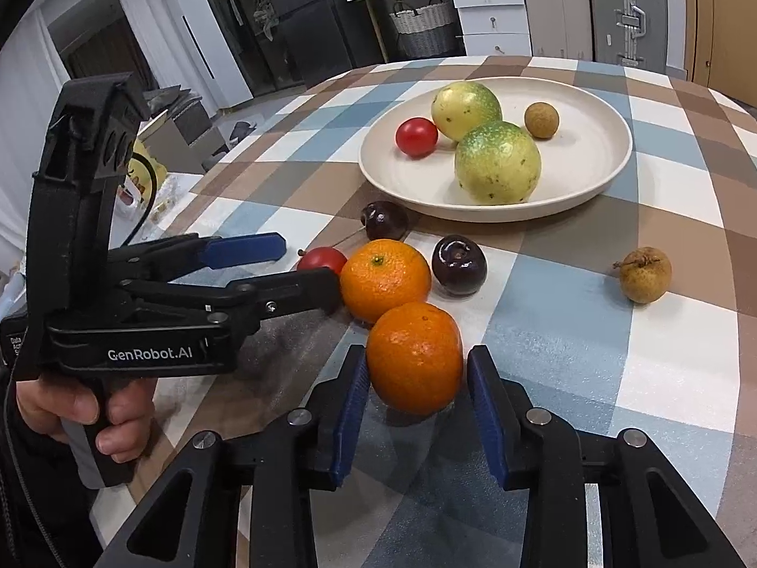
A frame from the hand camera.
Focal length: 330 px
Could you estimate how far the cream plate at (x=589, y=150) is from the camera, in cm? 20.4
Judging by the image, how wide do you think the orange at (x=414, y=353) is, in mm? 32
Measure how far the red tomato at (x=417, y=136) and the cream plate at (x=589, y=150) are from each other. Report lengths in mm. 127
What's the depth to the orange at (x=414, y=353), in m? 0.100
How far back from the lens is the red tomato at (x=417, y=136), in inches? 8.8
